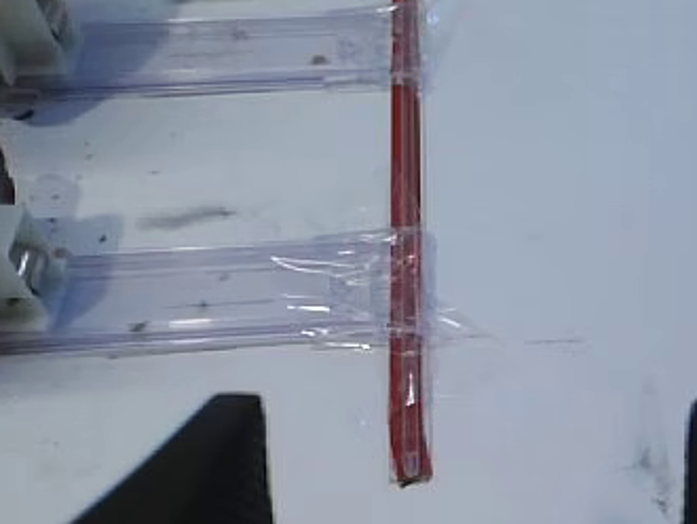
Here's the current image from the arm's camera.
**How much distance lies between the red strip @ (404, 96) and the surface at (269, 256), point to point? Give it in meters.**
Between the red strip @ (404, 96) and the surface at (269, 256), the distance is 0.083 meters.

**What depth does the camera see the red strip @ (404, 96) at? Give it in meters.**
Seen from the camera, the red strip @ (404, 96) lies at a depth of 0.383 meters.

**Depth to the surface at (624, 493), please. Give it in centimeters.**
From the lens, the surface at (624, 493) is about 29.1 centimeters away.

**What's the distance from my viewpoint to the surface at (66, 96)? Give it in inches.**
From the lens, the surface at (66, 96) is about 15.8 inches away.

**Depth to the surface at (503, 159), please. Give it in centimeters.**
The camera sees the surface at (503, 159) at a depth of 36.0 centimeters.

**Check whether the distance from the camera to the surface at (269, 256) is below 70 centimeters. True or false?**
True.

